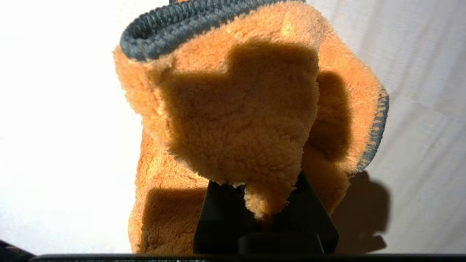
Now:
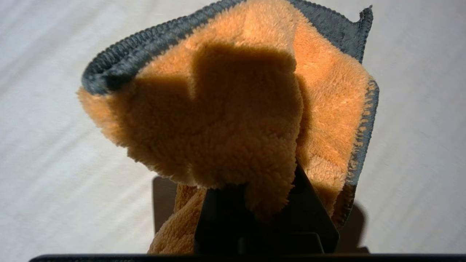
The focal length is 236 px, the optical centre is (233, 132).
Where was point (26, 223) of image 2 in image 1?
out of view
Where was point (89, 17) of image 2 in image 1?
out of view
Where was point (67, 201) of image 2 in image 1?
out of view
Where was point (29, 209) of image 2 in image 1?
out of view
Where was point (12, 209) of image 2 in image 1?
out of view
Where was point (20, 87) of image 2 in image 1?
out of view
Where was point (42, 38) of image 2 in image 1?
out of view
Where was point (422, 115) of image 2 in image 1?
out of view
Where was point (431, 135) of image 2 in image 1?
out of view
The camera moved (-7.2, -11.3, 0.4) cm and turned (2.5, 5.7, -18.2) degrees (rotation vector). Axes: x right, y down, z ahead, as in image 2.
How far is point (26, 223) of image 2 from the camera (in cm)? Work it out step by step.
In image 1: out of view, so can't triangulate
Depth by eye ≈ 15.7 cm
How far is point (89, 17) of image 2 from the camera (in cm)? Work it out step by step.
In image 1: out of view, so can't triangulate
Depth by eye ≈ 15.3 cm
